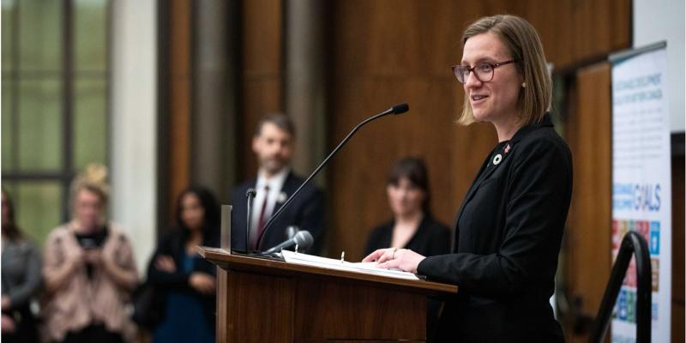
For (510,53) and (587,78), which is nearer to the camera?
(510,53)

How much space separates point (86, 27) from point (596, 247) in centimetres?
464

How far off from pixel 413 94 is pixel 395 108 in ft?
28.9

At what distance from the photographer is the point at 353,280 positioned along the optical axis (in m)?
4.67

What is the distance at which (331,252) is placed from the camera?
548 inches

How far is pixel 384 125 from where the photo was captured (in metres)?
14.3

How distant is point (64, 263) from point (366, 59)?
3.08 metres

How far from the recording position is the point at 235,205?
1073cm

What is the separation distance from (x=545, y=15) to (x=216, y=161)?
252cm

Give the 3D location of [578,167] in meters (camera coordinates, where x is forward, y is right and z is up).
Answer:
(12.63, 1.49, 0.02)

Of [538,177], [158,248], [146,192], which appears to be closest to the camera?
[538,177]

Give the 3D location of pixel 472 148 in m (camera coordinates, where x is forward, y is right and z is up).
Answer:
(14.27, 0.92, 0.16)

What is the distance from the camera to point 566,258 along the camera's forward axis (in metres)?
14.9

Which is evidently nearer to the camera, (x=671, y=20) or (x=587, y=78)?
(x=671, y=20)

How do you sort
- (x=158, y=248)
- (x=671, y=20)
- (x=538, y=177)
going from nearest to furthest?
1. (x=538, y=177)
2. (x=671, y=20)
3. (x=158, y=248)

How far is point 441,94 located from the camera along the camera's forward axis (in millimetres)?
14352

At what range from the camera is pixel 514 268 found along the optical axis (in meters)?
4.74

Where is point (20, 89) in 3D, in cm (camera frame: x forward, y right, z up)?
(1452, -235, 60)

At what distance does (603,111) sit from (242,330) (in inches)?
287

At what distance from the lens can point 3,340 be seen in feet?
38.5

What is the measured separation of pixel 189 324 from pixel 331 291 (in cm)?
702

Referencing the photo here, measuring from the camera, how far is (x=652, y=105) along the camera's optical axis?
9.34m

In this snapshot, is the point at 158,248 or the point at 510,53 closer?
the point at 510,53
